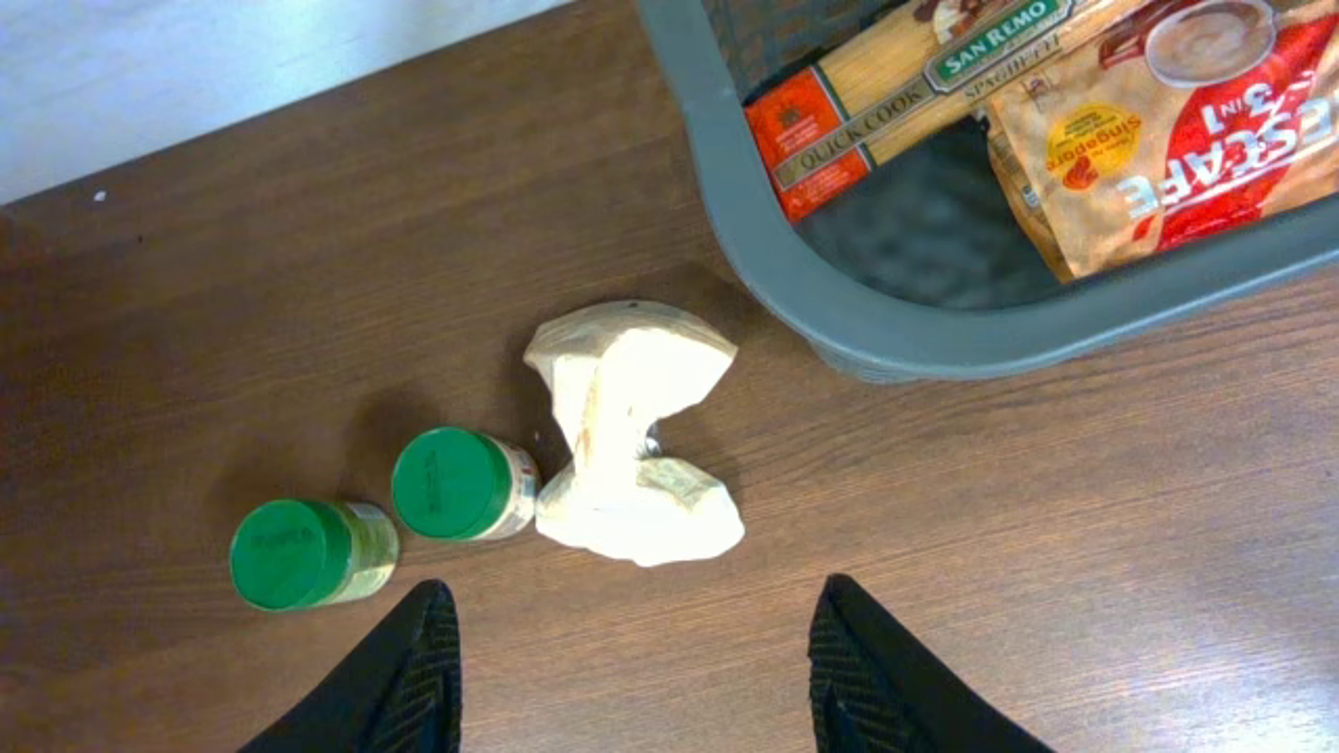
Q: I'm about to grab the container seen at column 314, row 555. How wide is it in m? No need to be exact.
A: 0.06
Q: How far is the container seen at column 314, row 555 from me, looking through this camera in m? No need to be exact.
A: 0.40
